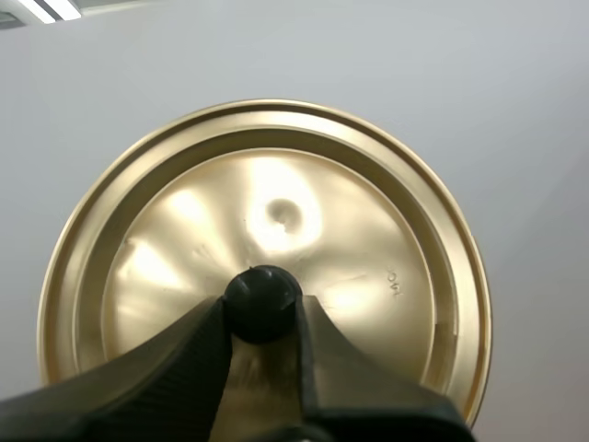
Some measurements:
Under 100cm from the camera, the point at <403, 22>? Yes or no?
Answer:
Yes
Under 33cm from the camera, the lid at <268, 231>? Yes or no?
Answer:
Yes
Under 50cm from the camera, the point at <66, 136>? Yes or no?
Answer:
Yes
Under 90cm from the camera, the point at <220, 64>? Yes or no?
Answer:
Yes
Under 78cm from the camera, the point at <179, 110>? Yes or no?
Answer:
Yes
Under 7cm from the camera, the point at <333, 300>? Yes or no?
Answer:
No
